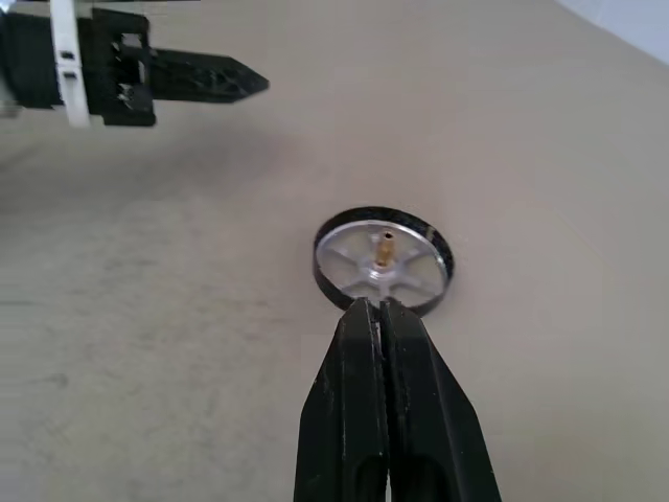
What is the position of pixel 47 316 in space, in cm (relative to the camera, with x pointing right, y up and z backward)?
(-15.4, -3.8, -22.5)

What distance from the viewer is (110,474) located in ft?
0.579

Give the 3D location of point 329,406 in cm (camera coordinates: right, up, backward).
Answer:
(0.0, -2.6, -6.7)

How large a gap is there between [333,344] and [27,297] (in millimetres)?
230

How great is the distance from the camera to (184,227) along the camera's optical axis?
0.884 ft

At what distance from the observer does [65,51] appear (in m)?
0.197

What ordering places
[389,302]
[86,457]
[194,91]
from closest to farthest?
[389,302], [86,457], [194,91]

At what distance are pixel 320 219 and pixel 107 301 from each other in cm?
13.8

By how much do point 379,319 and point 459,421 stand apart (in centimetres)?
2.7

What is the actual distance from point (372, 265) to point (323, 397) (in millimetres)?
182

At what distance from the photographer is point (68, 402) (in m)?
0.197

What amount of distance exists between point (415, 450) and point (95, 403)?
7.54 inches

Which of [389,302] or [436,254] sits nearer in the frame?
[389,302]

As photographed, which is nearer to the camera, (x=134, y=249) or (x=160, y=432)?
(x=160, y=432)

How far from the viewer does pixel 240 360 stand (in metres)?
0.212

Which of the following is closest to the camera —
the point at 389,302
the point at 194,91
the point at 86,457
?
the point at 389,302

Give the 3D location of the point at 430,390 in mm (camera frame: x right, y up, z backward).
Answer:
(17, -24, -68)

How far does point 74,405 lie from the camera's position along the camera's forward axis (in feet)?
0.644

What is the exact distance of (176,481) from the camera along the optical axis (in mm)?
174

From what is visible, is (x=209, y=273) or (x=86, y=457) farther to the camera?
(x=209, y=273)

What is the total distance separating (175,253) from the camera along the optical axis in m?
0.256

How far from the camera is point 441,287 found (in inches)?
9.62

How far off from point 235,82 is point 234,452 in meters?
0.200
